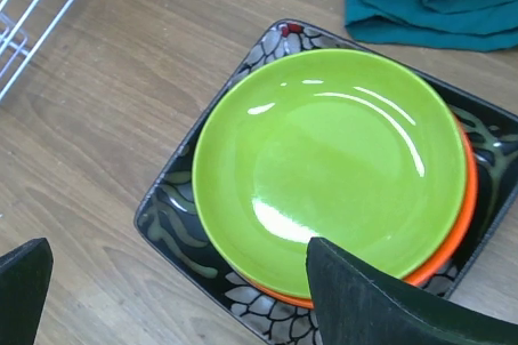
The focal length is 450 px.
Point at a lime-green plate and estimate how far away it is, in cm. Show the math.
Position in the image: (332, 144)
Edge pixels: (195, 198), (461, 141)
Span in the image = sqrt((461 - 195)^2 + (198 - 141)^2) = 272 px
Physical span ≈ 14.9 cm
Depth = focal length * physical span / span in the image = 450 * 14.9 / 272 = 24.7 cm
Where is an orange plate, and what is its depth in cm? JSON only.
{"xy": [446, 249], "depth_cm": 22.3}
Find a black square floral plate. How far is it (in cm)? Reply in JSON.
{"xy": [507, 144], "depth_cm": 25.5}
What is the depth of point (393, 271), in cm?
22.8
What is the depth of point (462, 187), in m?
0.227
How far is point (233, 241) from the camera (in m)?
0.263
